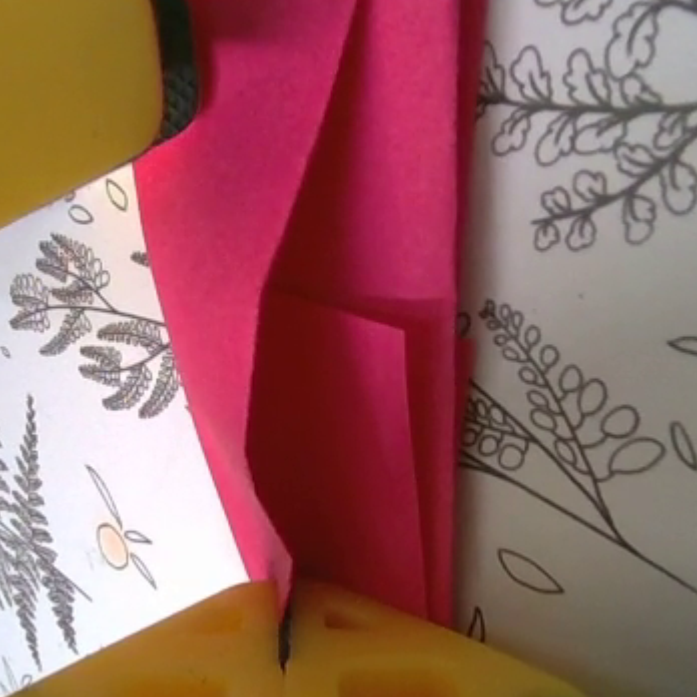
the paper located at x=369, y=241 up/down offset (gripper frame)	Up 4.7 cm.
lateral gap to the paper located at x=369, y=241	Right 0.8 cm.
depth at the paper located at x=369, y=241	7.4 cm.
